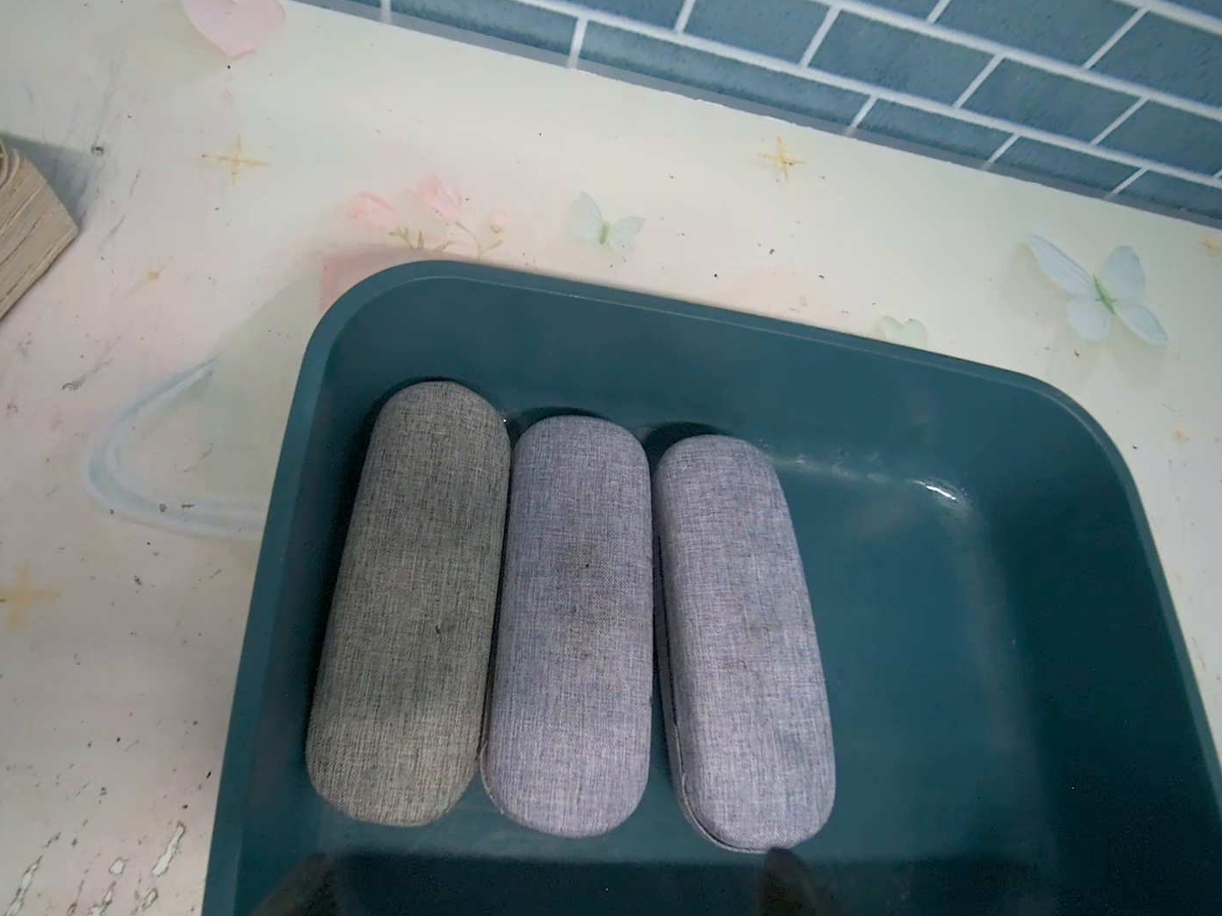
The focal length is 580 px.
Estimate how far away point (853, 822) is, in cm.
25.6
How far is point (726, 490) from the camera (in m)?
0.247
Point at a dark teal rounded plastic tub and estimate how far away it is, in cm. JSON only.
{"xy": [1027, 844], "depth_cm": 26.1}
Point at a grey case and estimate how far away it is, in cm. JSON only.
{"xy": [406, 641], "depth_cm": 20.9}
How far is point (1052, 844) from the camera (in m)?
0.255
